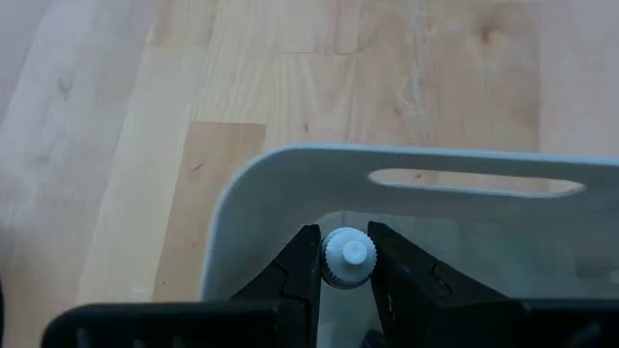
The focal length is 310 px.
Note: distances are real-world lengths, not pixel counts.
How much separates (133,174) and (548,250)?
0.218 meters

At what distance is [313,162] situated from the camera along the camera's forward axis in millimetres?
90

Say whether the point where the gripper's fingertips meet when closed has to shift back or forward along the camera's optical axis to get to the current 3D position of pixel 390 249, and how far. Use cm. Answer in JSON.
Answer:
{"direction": "back", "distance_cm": 2.7}

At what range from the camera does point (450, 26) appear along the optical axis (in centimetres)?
17.0

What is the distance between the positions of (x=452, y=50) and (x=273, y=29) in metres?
0.104

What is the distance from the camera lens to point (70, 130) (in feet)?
0.663

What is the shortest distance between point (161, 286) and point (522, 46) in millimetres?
227

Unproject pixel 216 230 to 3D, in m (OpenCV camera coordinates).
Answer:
(-0.026, 0.015, 0.086)

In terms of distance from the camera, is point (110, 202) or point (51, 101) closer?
point (110, 202)

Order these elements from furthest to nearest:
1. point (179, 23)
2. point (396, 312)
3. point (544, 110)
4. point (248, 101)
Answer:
point (179, 23) > point (248, 101) > point (544, 110) > point (396, 312)

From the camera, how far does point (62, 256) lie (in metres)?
0.181

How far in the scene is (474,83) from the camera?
160 millimetres

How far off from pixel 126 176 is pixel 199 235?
0.204ft

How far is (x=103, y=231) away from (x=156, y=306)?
6.99 inches

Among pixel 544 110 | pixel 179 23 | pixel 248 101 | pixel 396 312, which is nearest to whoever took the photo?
pixel 396 312

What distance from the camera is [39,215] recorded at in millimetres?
191

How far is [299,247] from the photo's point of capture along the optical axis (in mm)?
84

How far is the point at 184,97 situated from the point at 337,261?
155 millimetres

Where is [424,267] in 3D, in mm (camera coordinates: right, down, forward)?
(26, 21, 72)

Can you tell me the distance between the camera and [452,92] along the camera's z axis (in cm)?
16.1

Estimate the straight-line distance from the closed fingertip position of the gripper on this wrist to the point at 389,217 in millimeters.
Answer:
49

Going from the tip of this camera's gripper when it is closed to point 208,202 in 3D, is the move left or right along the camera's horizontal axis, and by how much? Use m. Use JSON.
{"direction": "left", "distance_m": 0.067}

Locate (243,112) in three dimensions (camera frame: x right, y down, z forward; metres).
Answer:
(-0.040, -0.037, 0.181)

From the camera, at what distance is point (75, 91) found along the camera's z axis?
209 millimetres

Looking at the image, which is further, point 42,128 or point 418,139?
point 42,128

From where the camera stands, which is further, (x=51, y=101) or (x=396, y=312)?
(x=51, y=101)

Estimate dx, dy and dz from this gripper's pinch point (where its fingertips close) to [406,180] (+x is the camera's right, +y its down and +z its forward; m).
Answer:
(0.036, -0.018, 0.044)
